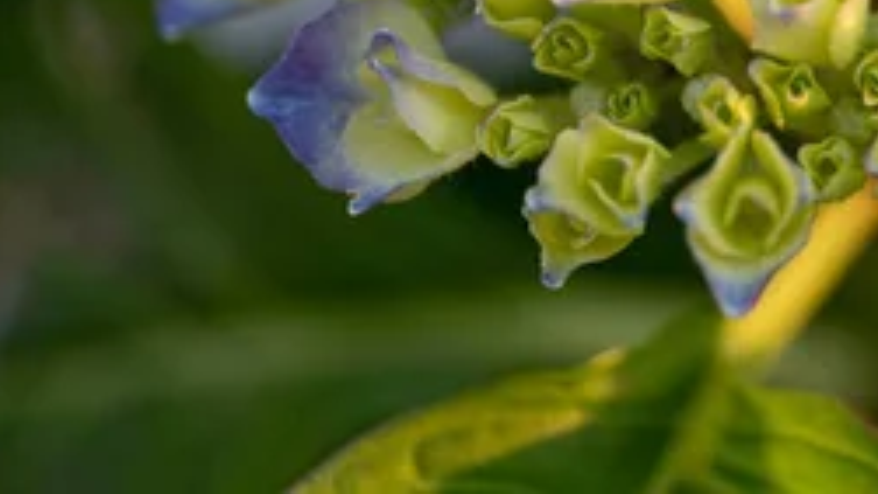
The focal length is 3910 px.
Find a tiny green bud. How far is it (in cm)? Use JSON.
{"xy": [746, 215], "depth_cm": 24.6}
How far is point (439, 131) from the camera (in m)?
0.25
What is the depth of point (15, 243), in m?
0.33
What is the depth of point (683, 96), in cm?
24.9
